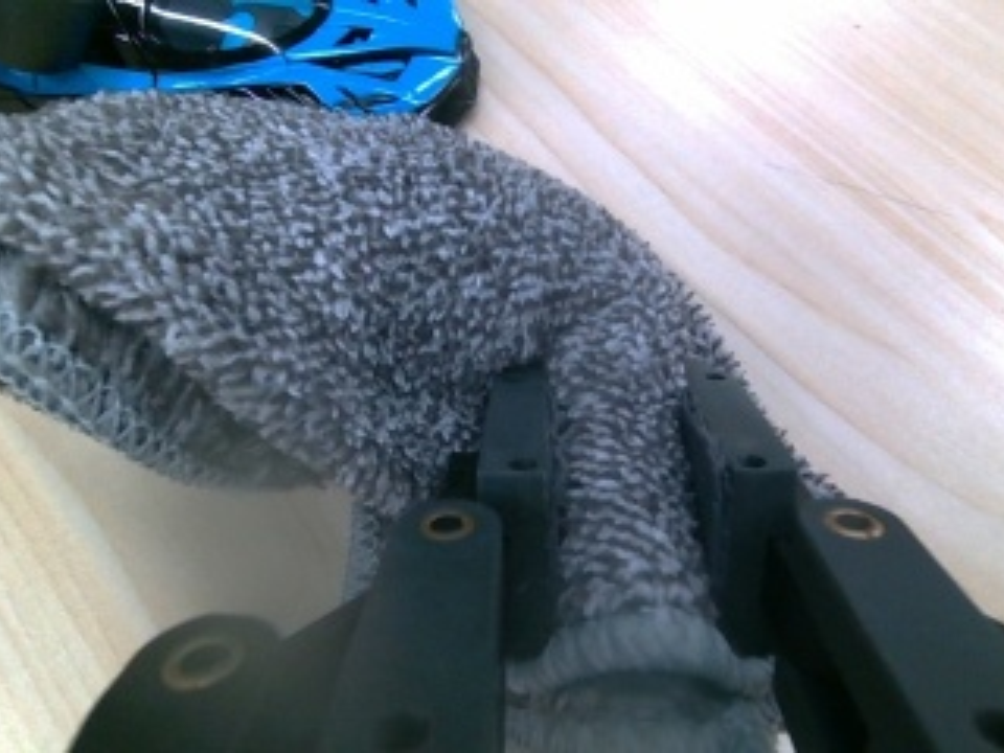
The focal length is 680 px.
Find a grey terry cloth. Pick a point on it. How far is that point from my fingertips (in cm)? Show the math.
Where the fingertips would meet: at (602, 415), depth ≈ 11.2 cm
Grey terry cloth: at (246, 277), depth ≈ 7.2 cm
Forward = object depth - fingertip depth = 7.2 - 11.2 = -4.0 cm
Right of the fingertips ≈ -4.1 cm
Down from the fingertips ≈ -1.7 cm
Total distance = sqrt(forward^2 + right^2 + down^2) = sqrt((-4.0)^2 + (-4.1)^2 + (-1.7)^2) = 6.0 cm
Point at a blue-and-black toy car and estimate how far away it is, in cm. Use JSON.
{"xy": [362, 54], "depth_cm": 14.7}
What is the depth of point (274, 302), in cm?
7.3
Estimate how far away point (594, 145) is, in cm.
16.7
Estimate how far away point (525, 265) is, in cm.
9.0
